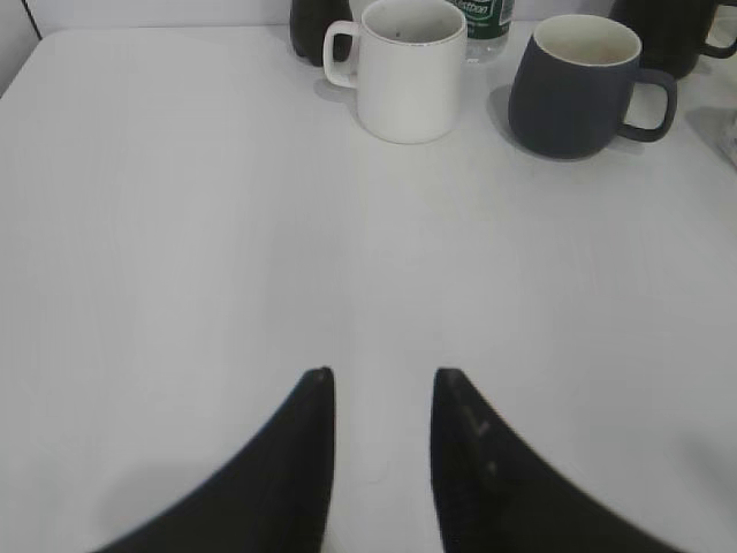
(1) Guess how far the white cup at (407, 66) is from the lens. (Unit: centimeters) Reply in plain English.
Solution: The z-distance from the camera to the white cup at (407, 66) is 42.8 cm.
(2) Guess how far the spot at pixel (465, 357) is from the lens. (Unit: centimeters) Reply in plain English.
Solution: The z-distance from the camera to the spot at pixel (465, 357) is 33.4 cm.
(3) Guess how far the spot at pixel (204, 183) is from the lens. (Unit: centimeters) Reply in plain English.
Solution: The z-distance from the camera to the spot at pixel (204, 183) is 43.8 cm.
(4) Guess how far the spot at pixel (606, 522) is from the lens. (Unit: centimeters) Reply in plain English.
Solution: The z-distance from the camera to the spot at pixel (606, 522) is 6.7 cm.
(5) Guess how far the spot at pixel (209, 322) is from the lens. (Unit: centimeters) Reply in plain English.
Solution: The z-distance from the camera to the spot at pixel (209, 322) is 35.1 cm.
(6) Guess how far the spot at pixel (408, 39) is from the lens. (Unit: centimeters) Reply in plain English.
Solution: The z-distance from the camera to the spot at pixel (408, 39) is 48.6 cm.
